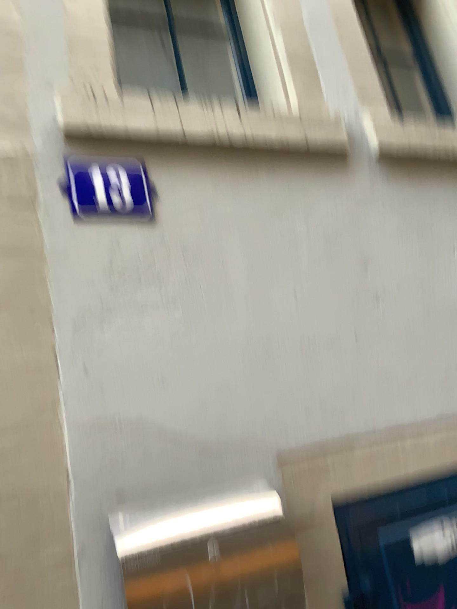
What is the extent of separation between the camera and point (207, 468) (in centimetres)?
118

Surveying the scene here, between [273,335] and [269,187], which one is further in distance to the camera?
[269,187]

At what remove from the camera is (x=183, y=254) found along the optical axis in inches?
52.0

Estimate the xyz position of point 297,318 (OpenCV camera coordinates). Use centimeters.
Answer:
(19, 4, 139)

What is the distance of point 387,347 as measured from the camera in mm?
1479

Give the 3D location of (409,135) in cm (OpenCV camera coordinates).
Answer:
(61, -57, 174)

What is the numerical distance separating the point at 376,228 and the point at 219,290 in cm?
59

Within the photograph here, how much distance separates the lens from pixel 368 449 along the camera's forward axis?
1356 mm

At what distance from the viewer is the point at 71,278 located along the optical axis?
1.19 metres

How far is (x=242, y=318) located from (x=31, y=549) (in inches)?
27.4

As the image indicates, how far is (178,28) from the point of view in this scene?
1.83 meters

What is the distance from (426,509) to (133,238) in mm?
1054

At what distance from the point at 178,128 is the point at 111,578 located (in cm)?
110

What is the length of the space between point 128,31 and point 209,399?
1.32 m

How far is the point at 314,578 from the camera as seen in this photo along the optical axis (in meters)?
1.20

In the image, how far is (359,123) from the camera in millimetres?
1710

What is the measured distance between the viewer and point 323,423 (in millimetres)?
1328

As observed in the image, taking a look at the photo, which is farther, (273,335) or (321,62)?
(321,62)

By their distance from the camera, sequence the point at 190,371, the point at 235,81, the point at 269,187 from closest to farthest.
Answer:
the point at 190,371 → the point at 269,187 → the point at 235,81

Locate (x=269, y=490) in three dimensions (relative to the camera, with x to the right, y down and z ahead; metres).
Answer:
(0.09, 0.43, 1.18)

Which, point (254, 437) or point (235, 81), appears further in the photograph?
point (235, 81)

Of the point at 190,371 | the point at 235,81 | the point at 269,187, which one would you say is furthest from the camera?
the point at 235,81

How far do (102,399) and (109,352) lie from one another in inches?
4.3
